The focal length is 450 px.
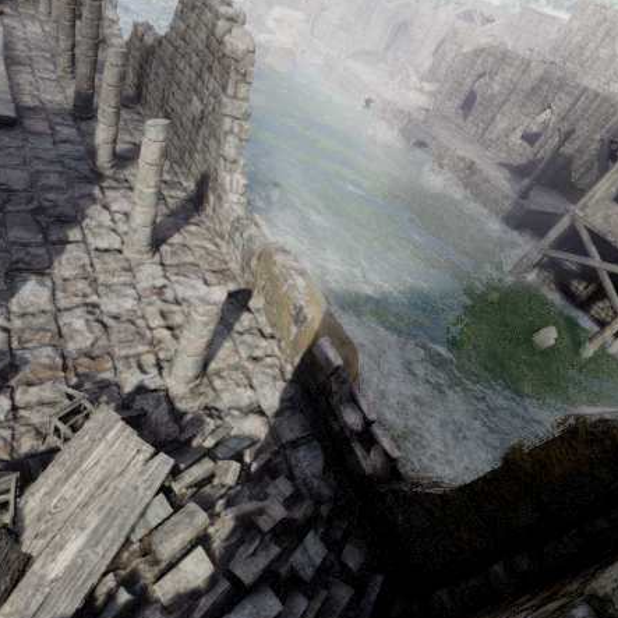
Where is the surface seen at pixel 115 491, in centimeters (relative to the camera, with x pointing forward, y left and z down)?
(571, 255, 238)

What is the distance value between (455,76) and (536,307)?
64.3 ft

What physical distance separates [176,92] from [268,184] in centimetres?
996

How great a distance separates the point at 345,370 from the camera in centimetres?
881

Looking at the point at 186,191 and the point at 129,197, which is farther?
the point at 186,191

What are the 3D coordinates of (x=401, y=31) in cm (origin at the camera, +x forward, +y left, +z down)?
(5597, -1132, -3503)

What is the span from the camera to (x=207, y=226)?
475 inches

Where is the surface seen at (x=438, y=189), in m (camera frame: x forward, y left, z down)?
(31.66, -8.73, -8.36)

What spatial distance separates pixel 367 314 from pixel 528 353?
7796 mm

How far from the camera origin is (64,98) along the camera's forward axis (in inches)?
560

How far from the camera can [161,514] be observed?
20.1ft

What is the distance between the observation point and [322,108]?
36.9 m

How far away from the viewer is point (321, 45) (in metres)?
50.1

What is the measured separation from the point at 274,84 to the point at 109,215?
31594mm

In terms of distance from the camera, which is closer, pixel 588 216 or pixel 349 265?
pixel 349 265

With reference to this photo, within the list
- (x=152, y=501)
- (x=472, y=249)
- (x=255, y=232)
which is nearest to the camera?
(x=152, y=501)

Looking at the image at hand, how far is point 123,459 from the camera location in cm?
594

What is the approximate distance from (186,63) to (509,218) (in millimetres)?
23988

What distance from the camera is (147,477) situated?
19.1 ft

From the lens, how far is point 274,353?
9.70m

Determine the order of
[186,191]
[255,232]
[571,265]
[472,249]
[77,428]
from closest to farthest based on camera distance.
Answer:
1. [77,428]
2. [255,232]
3. [186,191]
4. [571,265]
5. [472,249]

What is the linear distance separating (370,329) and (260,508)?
11159 millimetres

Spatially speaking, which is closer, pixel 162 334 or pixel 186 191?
pixel 162 334
